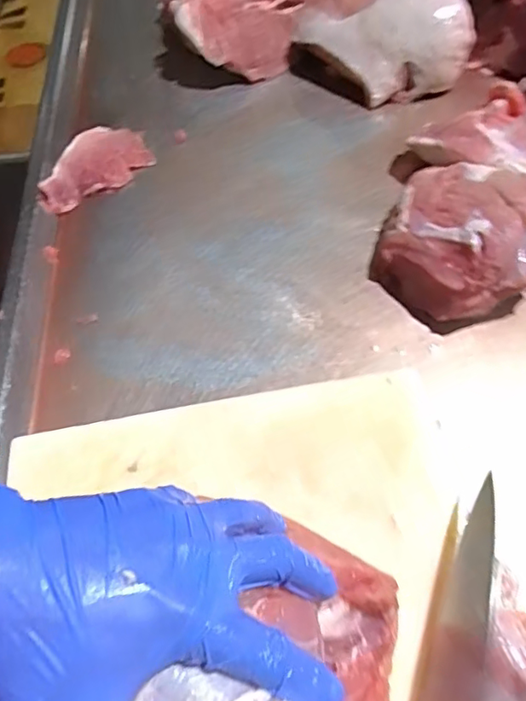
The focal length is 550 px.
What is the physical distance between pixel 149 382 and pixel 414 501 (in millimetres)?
317

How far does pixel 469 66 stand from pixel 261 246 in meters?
0.446

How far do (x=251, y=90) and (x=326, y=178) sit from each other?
0.216m

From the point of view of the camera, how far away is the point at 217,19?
79.0cm

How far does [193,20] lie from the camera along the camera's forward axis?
77.6 centimetres

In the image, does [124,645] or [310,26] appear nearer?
[124,645]

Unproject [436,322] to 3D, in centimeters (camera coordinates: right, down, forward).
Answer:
(18.4, -2.9, 58.1)

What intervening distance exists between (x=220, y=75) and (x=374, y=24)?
22.7 cm

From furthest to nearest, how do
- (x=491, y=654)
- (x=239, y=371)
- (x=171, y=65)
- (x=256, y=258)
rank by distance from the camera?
(x=171, y=65)
(x=256, y=258)
(x=239, y=371)
(x=491, y=654)

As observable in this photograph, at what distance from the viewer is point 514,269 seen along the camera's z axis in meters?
0.541

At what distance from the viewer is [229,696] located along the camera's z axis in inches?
8.33

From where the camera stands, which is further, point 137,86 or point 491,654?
point 137,86

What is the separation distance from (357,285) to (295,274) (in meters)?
0.072

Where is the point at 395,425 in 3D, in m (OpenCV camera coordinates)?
(0.093, 0.053, 0.385)

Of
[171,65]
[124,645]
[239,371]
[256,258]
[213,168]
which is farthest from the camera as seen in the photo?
[171,65]

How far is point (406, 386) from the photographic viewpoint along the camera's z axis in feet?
1.329

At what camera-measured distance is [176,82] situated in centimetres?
83.1

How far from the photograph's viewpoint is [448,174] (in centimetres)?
60.2

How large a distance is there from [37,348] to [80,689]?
0.450m

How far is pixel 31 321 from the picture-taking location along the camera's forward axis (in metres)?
0.606

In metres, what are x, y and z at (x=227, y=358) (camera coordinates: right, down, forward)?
(-0.038, 0.009, 0.585)

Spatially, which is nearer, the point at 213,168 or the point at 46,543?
the point at 46,543

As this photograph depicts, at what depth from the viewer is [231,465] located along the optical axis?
1.245 feet
